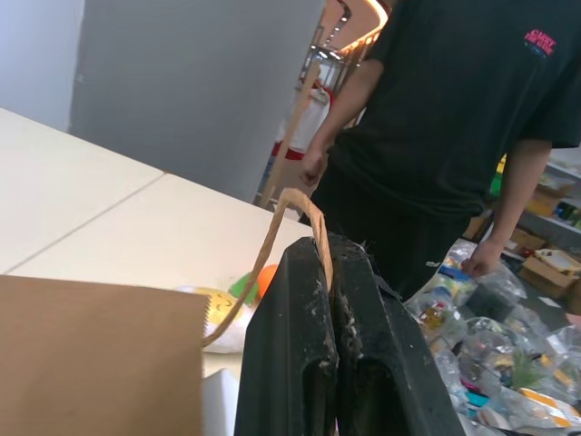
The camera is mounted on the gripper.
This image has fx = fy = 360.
From where this photo was taken, how far away is the surface at (536,72)? Reply in plain English.
Answer: Roughly 779 mm from the viewpoint.
Between the surface at (342,253) and the surface at (465,197), which is at greater depth? Reply in plain English.
Answer: I'd go with the surface at (465,197).
At what distance from the camera does the surface at (525,103) appear? Reply in plain English.
Answer: Estimated at 819 mm.
the depth at the surface at (322,167)? Reply in plain English.
Answer: It's about 1018 mm away.
What's the spatial distance between the surface at (322,167) and the surface at (339,307)? Reply in plain English.
Answer: Just about 971 mm.
From where this photo was taken, how far away is the surface at (339,307)? Reply in plain English.
Answer: 66 mm.
Say whether the surface at (340,263) is located less than 200 mm from the camera that shot this.
Answer: Yes.
